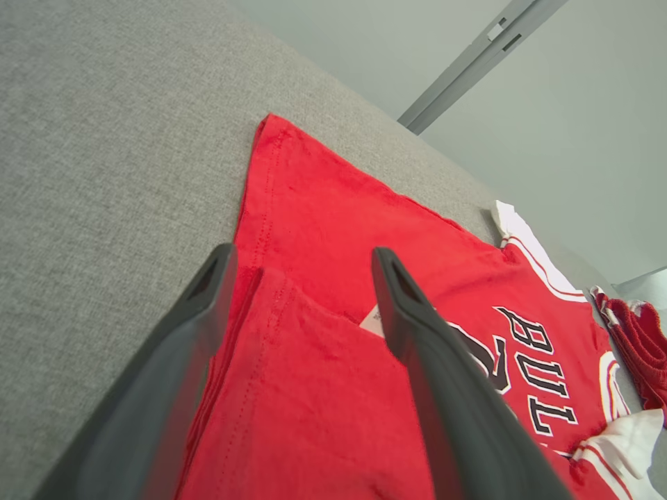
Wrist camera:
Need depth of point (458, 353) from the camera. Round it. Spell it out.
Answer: eight centimetres
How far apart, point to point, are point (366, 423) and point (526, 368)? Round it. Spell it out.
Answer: seventeen centimetres
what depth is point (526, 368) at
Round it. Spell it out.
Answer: twenty-seven centimetres
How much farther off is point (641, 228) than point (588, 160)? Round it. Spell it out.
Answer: sixteen centimetres
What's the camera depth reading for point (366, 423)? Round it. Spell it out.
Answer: seventeen centimetres
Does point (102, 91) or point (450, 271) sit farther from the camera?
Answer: point (450, 271)
